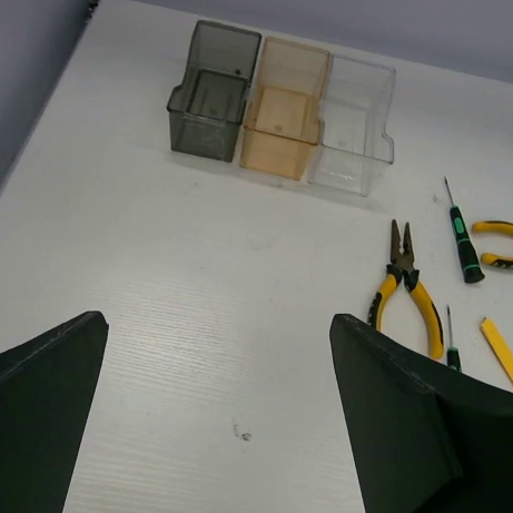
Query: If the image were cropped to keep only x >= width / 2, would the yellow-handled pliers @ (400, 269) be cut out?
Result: No.
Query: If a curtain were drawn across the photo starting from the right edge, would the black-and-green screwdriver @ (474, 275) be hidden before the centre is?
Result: Yes.
